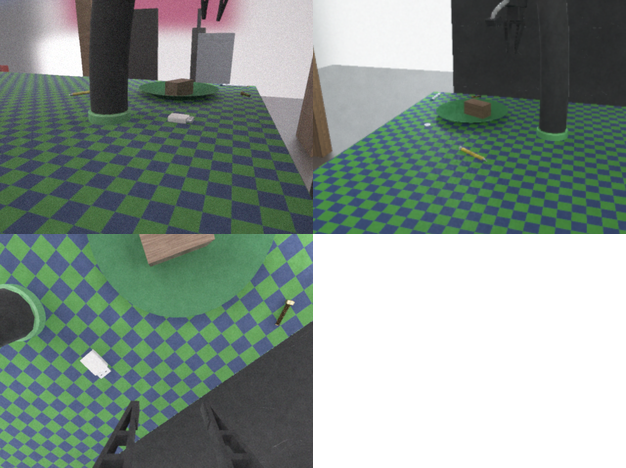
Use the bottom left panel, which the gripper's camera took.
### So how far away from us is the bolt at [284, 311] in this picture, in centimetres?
It's 27.9 centimetres away.

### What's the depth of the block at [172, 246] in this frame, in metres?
Depth: 0.217 metres.

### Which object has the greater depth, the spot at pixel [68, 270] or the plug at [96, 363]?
The plug at [96, 363], it's more distant.

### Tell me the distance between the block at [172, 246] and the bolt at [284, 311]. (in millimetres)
approx 201 millimetres

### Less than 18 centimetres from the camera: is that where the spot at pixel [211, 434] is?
Yep.

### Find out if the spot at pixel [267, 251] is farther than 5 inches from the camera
Yep.

